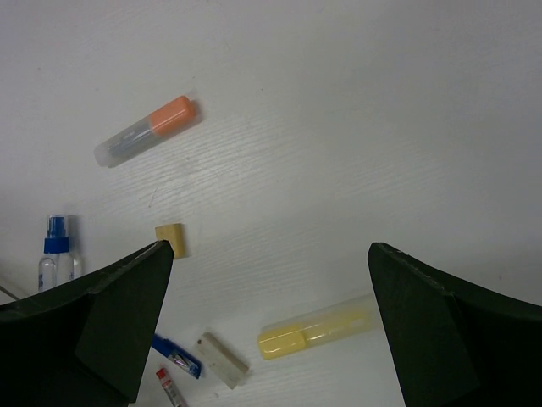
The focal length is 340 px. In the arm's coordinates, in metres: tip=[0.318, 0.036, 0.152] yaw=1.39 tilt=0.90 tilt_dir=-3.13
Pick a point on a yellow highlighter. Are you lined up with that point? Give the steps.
Yellow highlighter: at (352, 317)
Spot straight below the gripper: (312, 228)
Offset right in the image ≈ 0.034 m
Offset up in the image ≈ -0.074 m
Image right, in the arm's axes = (cos(yaw), sin(yaw)) = (cos(1.39), sin(1.39)) = (0.180, 0.984)
Image up, in the arm's axes = (-sin(yaw), cos(yaw)) = (-0.984, 0.180)
Move = offset right × image right + offset up × image up = 0.034 × (0.180, 0.984) + (-0.074) × (-0.984, 0.180) = (0.079, 0.020) m
Target = tip + move = (0.318, 0.036) + (0.079, 0.020) = (0.397, 0.056) m
Distance to move = √(0.079² + 0.020²) = 0.081 m
Lined up (within 0.02 m)? 0.081 ≥ 0.02, so no
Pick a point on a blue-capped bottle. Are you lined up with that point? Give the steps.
Blue-capped bottle: at (55, 269)
Spot straight below the gripper: (312, 228)
Offset right in the image ≈ -0.259 m
Offset up in the image ≈ -0.042 m
Image right, in the arm's axes = (cos(yaw), sin(yaw)) = (cos(1.39), sin(1.39)) = (0.180, 0.984)
Image up, in the arm's axes = (-sin(yaw), cos(yaw)) = (-0.984, 0.180)
Move = offset right × image right + offset up × image up = -0.259 × (0.180, 0.984) + (-0.042) × (-0.984, 0.180) = (-0.005, -0.262) m
Target = tip + move = (0.318, 0.036) + (-0.005, -0.262) = (0.313, -0.226) m
Distance to move = √((-0.005)² + (-0.262)²) = 0.262 m
Lined up (within 0.02 m)? 0.262 ≥ 0.02, so no
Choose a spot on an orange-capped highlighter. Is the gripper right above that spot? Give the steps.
Orange-capped highlighter: at (164, 122)
Spot straight below the gripper: (312, 228)
Offset right in the image ≈ -0.135 m
Offset up in the image ≈ 0.100 m
Image right, in the arm's axes = (cos(yaw), sin(yaw)) = (cos(1.39), sin(1.39)) = (0.180, 0.984)
Image up, in the arm's axes = (-sin(yaw), cos(yaw)) = (-0.984, 0.180)
Move = offset right × image right + offset up × image up = -0.135 × (0.180, 0.984) + 0.100 × (-0.984, 0.180) = (-0.123, -0.115) m
Target = tip + move = (0.318, 0.036) + (-0.123, -0.115) = (0.195, -0.079) m
Distance to move = √((-0.123)² + (-0.115)²) = 0.168 m
Lined up (within 0.02 m)? 0.168 ≥ 0.02, so no
